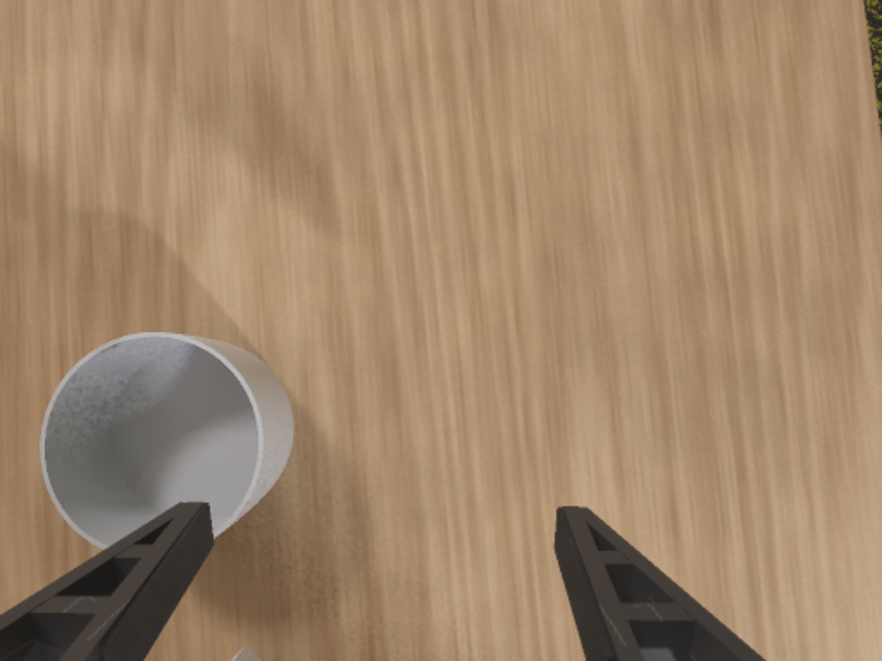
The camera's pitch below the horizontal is 87°.
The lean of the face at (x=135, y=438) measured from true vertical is 90°.
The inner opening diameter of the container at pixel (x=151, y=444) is 5 cm.
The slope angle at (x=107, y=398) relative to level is 86°.
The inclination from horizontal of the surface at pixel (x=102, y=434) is 85°.
